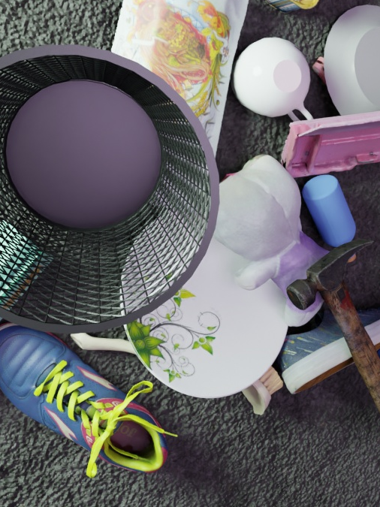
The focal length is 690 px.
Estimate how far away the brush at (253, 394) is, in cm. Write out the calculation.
Edge pixels: (70, 334), (267, 407)
Physical size across the line of sight ≈ 25.3 cm
Size in pixels = sqrt((267 - 70)^2 + (407 - 334)^2) = 210 px
Distance from the camera = focal length * physical size / size in pixels = 690 * 25.3 / 210 = 83.1 cm
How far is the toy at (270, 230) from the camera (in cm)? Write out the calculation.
Edge pixels: (229, 174), (306, 323)
Physical size across the line of sight ≈ 20.2 cm
Size in pixels = sqrt((306 - 229)^2 + (323 - 174)^2) = 168 px
Distance from the camera = focal length * physical size / size in pixels = 690 * 20.2 / 168 = 83.0 cm
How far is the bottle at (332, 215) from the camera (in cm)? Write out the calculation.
Edge pixels: (314, 176), (342, 245)
Physical size across the line of sight ≈ 9.6 cm
Size in pixels = sqrt((342 - 314)^2 + (245 - 176)^2) = 74 px
Distance from the camera = focal length * physical size / size in pixels = 690 * 9.6 / 74 = 89.5 cm
